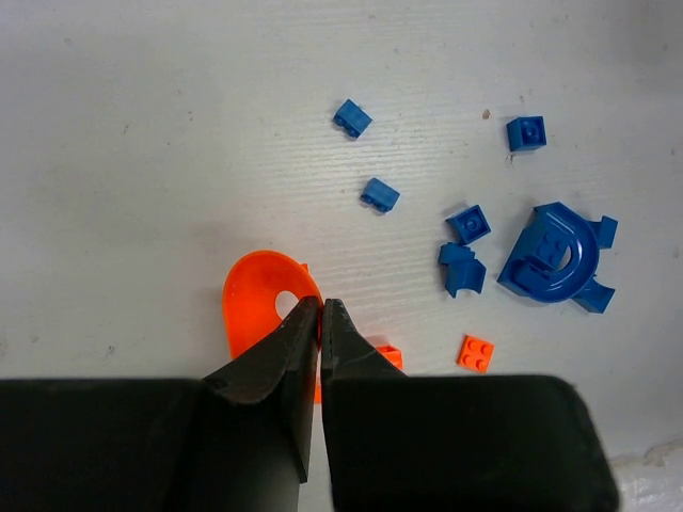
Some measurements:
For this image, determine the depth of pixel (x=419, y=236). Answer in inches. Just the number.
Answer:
8.4
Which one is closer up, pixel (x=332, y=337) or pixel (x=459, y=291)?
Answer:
pixel (x=332, y=337)
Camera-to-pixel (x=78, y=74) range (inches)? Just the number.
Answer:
7.2
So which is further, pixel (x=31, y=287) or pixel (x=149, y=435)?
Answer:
pixel (x=31, y=287)
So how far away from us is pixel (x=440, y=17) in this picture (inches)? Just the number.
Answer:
8.7
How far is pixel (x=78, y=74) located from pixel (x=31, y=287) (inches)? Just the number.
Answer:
3.8
